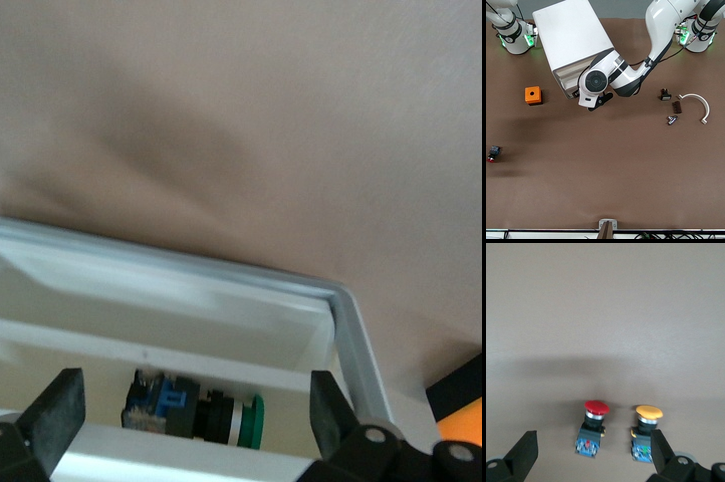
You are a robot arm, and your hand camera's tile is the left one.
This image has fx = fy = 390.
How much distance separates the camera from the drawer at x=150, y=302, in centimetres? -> Roughly 28.1 centimetres.
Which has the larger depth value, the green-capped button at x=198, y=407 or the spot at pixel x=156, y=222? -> The spot at pixel x=156, y=222.
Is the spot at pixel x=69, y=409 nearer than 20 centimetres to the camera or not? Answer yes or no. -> Yes.
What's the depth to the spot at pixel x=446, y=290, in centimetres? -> Roughly 29.0 centimetres.
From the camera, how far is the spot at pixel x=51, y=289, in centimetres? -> Roughly 27.2 centimetres.
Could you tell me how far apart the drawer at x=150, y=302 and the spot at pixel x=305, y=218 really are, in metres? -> Roughly 0.126 metres.
